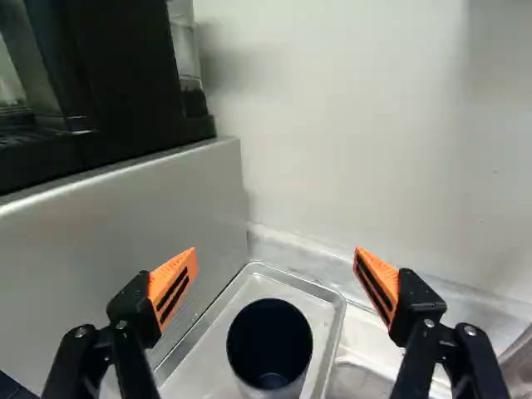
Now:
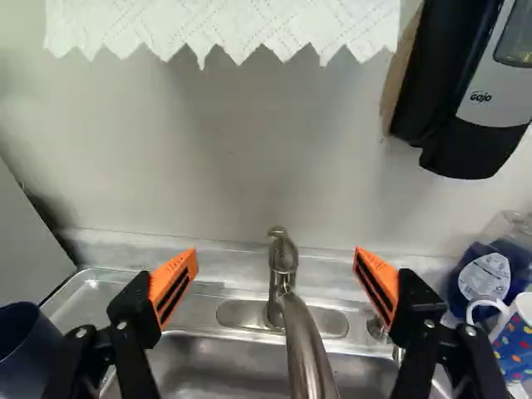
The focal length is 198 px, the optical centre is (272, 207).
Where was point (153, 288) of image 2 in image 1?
on the gripper
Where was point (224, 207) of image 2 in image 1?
[440, 233]
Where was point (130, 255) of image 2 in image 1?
[299, 258]
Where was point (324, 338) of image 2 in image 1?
out of view
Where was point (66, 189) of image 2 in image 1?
[260, 185]
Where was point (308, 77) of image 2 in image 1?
out of view
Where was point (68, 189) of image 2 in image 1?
[263, 184]
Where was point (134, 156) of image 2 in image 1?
[355, 162]
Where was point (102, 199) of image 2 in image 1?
[292, 200]
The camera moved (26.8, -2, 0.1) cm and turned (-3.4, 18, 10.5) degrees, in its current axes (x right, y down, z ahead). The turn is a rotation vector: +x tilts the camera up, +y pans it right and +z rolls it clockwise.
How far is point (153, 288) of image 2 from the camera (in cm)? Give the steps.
In image 1: it moves with the camera, so can't triangulate
Estimated depth ~ 12.7 cm
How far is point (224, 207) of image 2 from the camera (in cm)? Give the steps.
In image 1: (440, 233)
Lens distortion: small
Corrected for the turn = (440, 233) rotated by (3.4, -18, -10.5) degrees = (354, 197)
Parallax in x = 354 - 224 = 130 px
Pixels from centre = 354 - 272 = 82 px
Depth = (focal length * move right - pixels from centre * move ahead) / parallax = (198 * 26.8 - 82 * 0.1) / 130 = (5306.4 - 8.2) / 130 = 5298.2 / 130 = 40.8 cm
